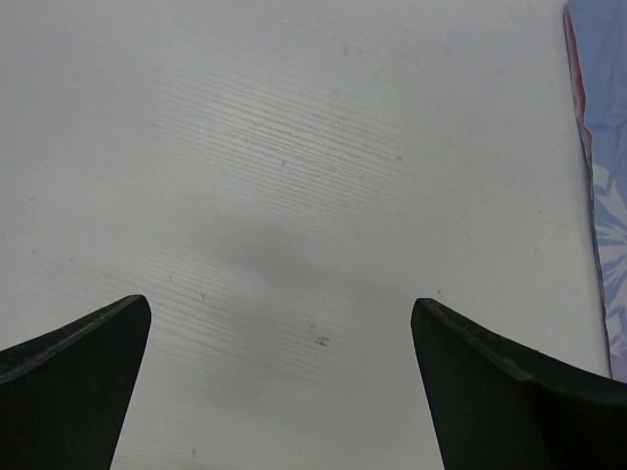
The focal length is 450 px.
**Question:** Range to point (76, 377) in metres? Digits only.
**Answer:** 0.098

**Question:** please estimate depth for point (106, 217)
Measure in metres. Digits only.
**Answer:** 0.279

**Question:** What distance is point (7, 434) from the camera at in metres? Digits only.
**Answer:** 0.073

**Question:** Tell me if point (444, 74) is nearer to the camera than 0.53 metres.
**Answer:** Yep.

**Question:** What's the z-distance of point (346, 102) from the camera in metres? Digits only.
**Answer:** 0.286

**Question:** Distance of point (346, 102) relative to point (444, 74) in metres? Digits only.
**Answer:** 0.065

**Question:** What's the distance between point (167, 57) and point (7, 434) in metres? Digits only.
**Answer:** 0.251

